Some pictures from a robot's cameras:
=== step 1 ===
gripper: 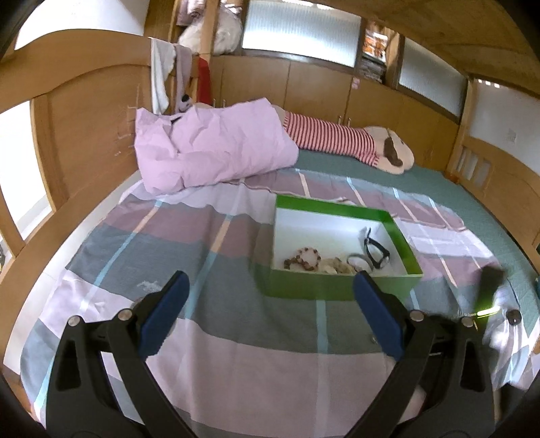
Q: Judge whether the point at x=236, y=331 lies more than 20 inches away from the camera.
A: nope
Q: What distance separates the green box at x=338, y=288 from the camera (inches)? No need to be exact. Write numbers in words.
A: twelve inches
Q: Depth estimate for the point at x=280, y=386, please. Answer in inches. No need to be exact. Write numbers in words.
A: eight inches
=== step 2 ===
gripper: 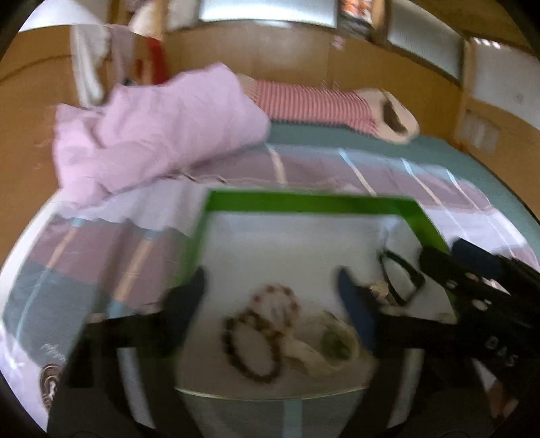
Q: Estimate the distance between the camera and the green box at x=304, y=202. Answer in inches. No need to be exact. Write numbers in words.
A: ten inches
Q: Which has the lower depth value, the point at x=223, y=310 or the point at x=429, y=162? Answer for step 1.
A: the point at x=223, y=310
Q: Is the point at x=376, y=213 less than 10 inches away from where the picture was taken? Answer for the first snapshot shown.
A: nope
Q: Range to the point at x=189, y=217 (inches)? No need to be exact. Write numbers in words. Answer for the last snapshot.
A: twelve inches
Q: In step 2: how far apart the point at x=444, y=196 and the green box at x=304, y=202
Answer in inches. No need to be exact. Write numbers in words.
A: eighteen inches
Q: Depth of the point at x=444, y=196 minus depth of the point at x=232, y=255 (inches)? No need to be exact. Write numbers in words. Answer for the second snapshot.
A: six inches
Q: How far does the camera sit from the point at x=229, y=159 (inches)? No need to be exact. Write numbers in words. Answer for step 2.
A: eighteen inches
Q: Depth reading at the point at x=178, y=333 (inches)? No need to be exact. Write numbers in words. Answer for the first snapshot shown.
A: nine inches
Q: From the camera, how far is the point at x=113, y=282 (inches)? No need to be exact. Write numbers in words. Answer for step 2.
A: eight inches
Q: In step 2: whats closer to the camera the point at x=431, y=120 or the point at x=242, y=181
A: the point at x=242, y=181
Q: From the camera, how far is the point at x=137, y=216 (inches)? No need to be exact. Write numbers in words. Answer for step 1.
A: sixteen inches
